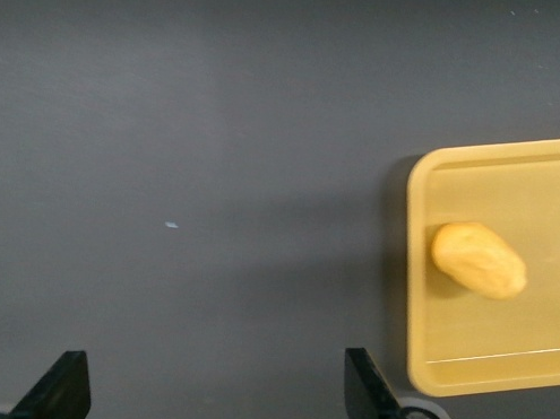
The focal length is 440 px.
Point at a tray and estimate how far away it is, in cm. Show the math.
Pixel: (537, 191)
Edge pixels: (506, 145), (506, 389)
Span in pixels = 389 − 145 = 244 px
Physical span ≈ 25.9 cm
Depth = focal length × physical span ÷ span in pixels = 440 × 25.9 ÷ 244 = 46.7 cm
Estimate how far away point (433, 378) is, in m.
0.466
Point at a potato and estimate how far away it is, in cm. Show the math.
Pixel: (470, 252)
Edge pixels: (463, 284), (498, 235)
Span in pixels = √((498 − 463)² + (284 − 235)²) = 60 px
Physical span ≈ 5.9 cm
Depth = focal length × physical span ÷ span in pixels = 440 × 5.9 ÷ 60 = 43.3 cm
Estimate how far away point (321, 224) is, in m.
0.455
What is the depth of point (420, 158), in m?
0.446
